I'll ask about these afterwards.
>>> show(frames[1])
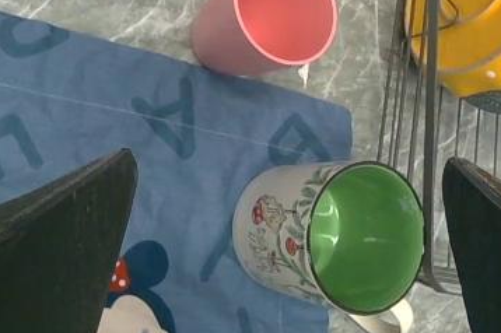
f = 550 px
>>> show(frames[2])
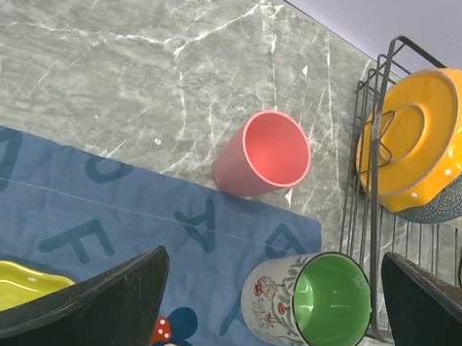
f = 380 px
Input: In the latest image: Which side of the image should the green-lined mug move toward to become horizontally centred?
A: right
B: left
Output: B
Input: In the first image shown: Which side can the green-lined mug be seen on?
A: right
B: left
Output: A
